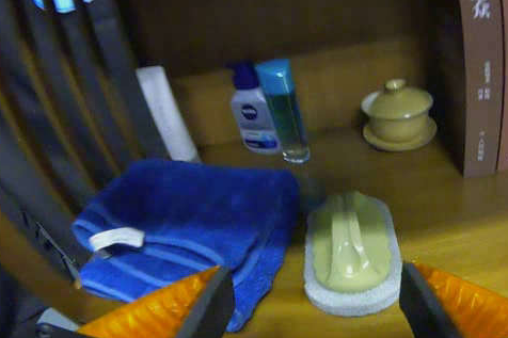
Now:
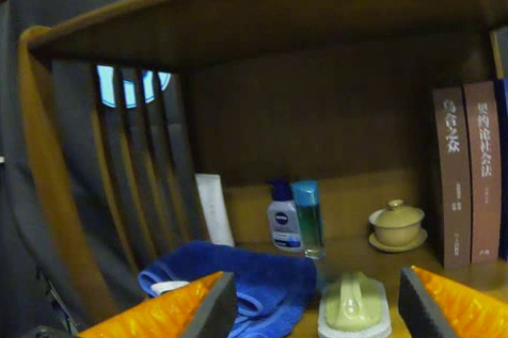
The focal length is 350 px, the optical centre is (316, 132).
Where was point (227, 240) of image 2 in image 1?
[186, 148]
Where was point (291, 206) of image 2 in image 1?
[260, 95]
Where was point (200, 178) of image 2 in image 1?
[142, 74]
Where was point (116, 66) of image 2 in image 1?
out of view
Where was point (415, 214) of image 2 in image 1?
[422, 100]
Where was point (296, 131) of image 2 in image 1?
[257, 0]
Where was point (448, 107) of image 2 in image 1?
out of view
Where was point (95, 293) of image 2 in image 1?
[24, 264]
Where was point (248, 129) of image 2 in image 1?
[196, 5]
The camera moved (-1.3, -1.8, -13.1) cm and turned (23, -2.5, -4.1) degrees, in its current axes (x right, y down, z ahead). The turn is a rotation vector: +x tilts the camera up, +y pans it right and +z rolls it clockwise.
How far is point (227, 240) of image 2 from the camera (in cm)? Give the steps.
Same point in image 1: (186, 148)
Lens distortion: too large to triangulate
Depth by eye ≈ 53.2 cm
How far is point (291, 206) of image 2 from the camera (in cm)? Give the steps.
Same point in image 1: (260, 95)
Lens distortion: too large to triangulate
Depth by eye ≈ 53.2 cm
